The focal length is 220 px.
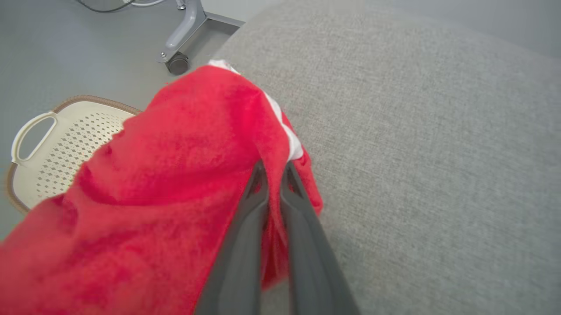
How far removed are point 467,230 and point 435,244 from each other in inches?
0.75

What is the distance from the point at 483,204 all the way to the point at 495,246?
0.02m

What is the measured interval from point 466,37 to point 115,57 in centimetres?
97.5

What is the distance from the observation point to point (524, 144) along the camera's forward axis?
0.414ft

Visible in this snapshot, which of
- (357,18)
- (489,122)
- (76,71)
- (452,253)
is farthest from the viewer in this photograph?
(76,71)

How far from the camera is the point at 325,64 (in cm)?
17.4

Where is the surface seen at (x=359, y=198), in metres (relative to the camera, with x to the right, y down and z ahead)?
(0.044, 0.029, 0.122)

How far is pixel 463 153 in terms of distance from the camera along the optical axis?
0.13 meters

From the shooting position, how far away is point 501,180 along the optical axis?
0.12m

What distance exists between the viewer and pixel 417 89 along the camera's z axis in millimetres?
152

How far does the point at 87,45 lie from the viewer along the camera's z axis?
2.680 ft

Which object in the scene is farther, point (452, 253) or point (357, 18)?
point (357, 18)

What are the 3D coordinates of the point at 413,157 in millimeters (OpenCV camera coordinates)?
(79, 7, 129)

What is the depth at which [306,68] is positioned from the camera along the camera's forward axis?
175 millimetres

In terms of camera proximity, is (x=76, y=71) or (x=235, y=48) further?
(x=76, y=71)

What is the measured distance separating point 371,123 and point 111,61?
94.0 centimetres

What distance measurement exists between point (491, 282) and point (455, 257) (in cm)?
1.9

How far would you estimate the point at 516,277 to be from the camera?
0.315 feet

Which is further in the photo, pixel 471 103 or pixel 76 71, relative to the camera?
pixel 76 71

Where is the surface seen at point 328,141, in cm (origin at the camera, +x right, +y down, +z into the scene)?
(3.0, -0.4, 14.1)

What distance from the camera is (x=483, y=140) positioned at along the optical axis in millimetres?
130

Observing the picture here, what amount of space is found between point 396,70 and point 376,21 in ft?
0.21

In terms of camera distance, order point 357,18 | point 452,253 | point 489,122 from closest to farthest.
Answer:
point 452,253, point 489,122, point 357,18
